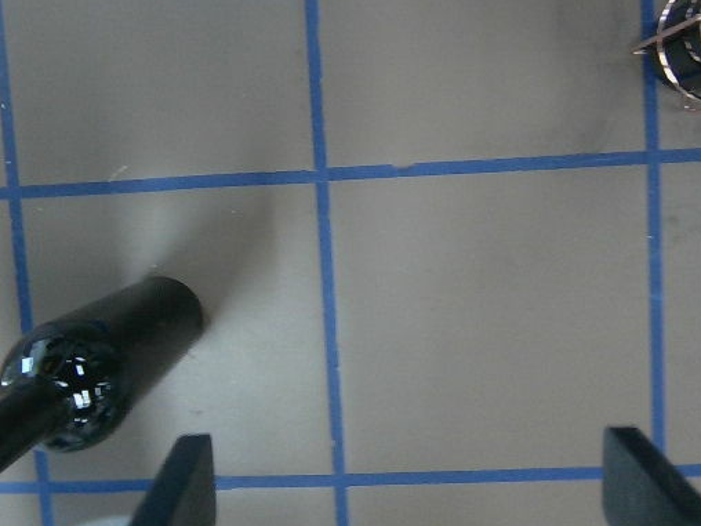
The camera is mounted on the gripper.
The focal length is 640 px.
Distance from the end of the fingers to the glossy near-black wine bottle at pixel (75, 374), please. Use a full sentence. Right now, the glossy near-black wine bottle at pixel (75, 374) is 9.1 inches from the gripper tips.
